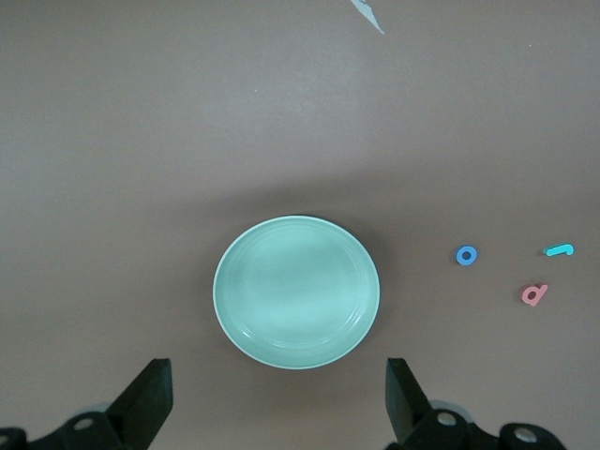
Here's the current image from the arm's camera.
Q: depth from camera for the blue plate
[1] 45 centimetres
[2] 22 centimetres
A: [1]
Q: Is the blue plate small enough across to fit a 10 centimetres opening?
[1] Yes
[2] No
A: [2]
